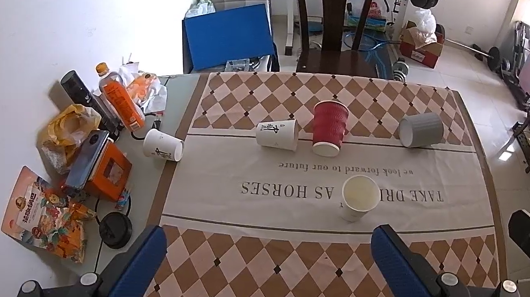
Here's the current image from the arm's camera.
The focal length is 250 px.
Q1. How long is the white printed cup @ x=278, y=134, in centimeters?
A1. Approximately 10.0 cm

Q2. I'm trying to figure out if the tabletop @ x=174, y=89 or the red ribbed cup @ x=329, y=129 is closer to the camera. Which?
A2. The red ribbed cup

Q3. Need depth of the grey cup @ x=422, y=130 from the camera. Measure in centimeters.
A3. Approximately 52.1 cm

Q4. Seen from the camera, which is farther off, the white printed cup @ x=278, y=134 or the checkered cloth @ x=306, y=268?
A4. The white printed cup

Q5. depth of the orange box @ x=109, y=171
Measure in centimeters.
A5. Approximately 51.3 cm

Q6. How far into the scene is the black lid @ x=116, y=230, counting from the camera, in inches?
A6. Approximately 19.1 in

